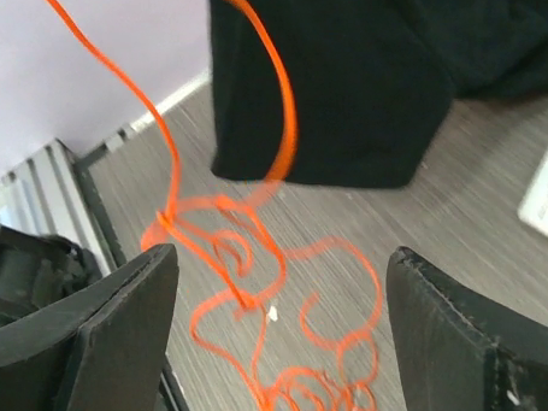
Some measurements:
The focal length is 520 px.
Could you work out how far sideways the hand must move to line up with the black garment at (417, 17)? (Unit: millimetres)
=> right by 83
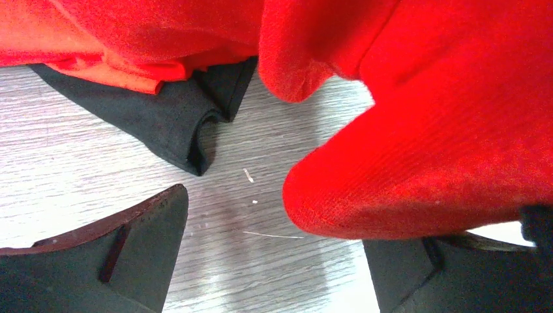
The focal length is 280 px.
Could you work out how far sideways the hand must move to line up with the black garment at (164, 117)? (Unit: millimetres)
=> left by 65
